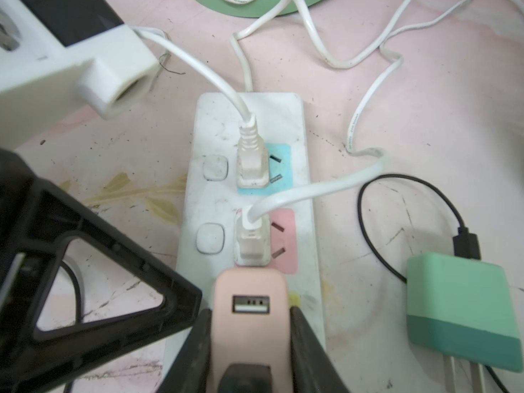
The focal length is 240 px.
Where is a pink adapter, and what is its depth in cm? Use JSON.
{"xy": [249, 300], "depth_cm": 8.3}
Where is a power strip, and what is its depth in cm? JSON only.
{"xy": [279, 121], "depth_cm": 17.2}
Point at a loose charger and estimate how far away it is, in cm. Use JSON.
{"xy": [458, 300], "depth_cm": 12.2}
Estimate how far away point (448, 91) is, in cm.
21.0
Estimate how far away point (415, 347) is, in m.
0.138
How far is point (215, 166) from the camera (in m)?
0.159
